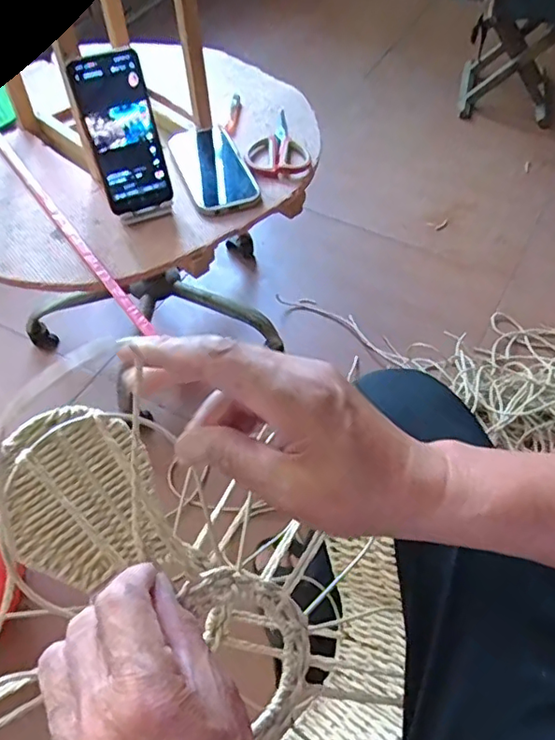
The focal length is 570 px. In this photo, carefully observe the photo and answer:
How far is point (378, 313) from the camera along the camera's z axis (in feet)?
3.60

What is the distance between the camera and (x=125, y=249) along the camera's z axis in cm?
65.9

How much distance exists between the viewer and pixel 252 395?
266 mm

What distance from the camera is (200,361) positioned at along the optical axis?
0.27 m

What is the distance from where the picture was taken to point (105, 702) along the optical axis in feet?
0.80

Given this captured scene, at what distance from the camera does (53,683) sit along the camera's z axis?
26.4cm

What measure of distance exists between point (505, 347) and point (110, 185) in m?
0.75

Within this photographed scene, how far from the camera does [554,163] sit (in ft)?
4.30

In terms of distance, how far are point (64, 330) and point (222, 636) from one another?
30.30 inches

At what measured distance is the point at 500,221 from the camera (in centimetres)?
119.2

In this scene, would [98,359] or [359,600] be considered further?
[98,359]

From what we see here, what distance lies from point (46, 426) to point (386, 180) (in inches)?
41.39

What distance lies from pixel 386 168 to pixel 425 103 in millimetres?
208

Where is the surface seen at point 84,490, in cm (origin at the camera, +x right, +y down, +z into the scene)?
(-14.2, 8.9, 41.7)

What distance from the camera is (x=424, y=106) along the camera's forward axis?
1.31 meters

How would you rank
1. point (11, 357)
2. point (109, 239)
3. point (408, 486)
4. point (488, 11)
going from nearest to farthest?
point (408, 486), point (109, 239), point (11, 357), point (488, 11)

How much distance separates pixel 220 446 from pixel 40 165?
0.60 meters

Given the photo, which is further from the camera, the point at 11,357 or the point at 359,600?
the point at 11,357

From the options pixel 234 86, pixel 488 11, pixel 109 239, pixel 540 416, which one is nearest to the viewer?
pixel 109 239

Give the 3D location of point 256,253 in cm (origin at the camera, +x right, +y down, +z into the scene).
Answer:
(-4.4, -24.4, 119.0)

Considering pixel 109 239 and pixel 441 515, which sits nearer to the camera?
pixel 441 515

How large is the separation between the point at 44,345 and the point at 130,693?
932 millimetres

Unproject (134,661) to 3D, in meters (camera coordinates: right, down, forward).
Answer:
(-0.063, 0.128, 0.248)
